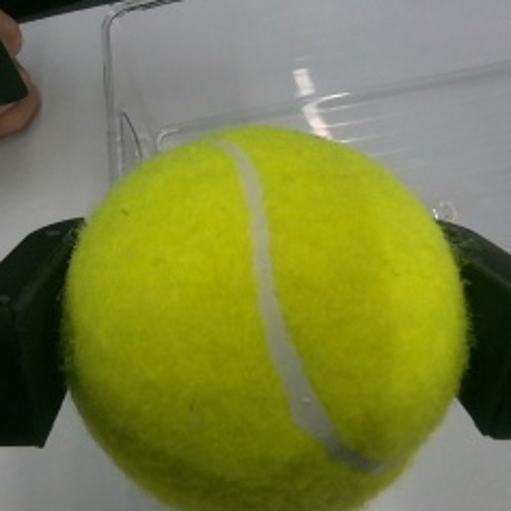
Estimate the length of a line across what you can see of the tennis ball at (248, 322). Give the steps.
Actual span ≈ 6.3 cm
Edges: (65, 322), (464, 322)
Span in the image = 464 − 65 = 399 px
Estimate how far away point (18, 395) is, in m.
0.07
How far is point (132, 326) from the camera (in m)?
0.07
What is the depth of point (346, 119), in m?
0.24
